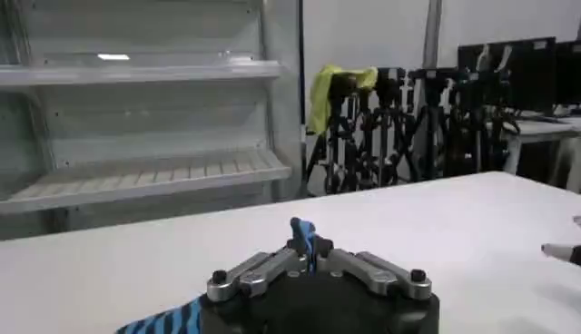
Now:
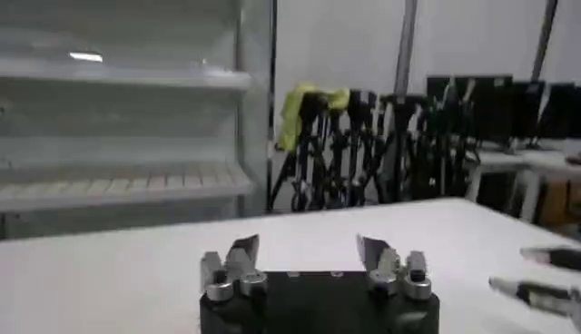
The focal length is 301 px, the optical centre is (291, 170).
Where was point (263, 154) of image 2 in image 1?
[297, 139]
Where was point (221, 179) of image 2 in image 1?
[257, 165]
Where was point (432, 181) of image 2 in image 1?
[468, 155]
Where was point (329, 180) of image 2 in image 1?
[361, 160]
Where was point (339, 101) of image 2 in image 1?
[368, 80]
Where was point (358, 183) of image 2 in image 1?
[390, 162]
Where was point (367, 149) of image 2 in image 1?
[397, 127]
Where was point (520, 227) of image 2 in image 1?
[568, 197]
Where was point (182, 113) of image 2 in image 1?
[213, 105]
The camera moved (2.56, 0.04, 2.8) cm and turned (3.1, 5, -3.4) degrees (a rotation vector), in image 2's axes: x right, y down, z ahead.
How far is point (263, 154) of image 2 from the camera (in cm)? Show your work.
In image 1: (297, 139)
Lens distortion: small
With the camera's turn undone = (297, 139) rotated by (-3.1, -5, 3.4) degrees = (272, 155)
Disparity in x = 272 - 263 = 9 px, too small to triangulate
Depth: about 99.5 cm
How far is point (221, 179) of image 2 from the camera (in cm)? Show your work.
In image 1: (257, 165)
Lens distortion: small
With the camera's turn undone = (257, 165) rotated by (-3.1, -5, 3.4) degrees = (230, 179)
Disparity in x = 230 - 221 = 9 px, too small to triangulate
Depth: about 112.4 cm
